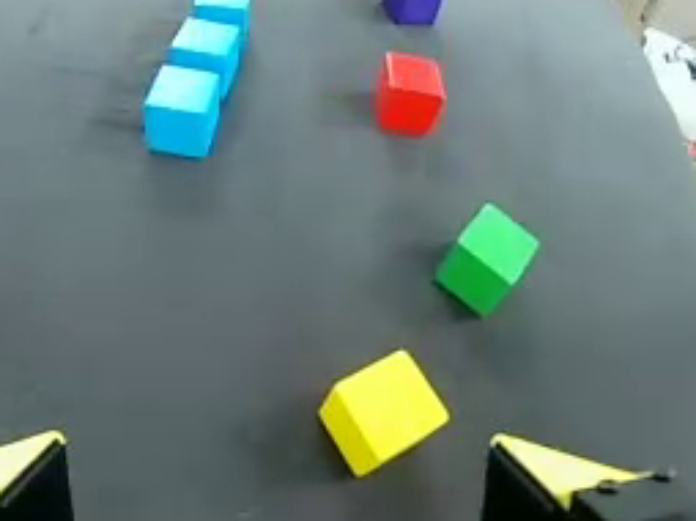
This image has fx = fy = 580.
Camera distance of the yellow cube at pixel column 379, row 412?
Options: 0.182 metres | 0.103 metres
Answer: 0.182 metres
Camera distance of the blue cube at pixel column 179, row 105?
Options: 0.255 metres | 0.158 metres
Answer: 0.255 metres
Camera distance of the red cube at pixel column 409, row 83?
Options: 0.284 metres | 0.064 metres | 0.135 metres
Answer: 0.284 metres
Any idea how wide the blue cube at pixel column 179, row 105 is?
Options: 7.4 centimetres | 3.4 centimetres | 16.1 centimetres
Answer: 3.4 centimetres
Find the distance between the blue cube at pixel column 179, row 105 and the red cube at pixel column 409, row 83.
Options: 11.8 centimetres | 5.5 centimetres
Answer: 11.8 centimetres
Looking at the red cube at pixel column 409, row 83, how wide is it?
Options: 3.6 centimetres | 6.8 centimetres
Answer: 3.6 centimetres
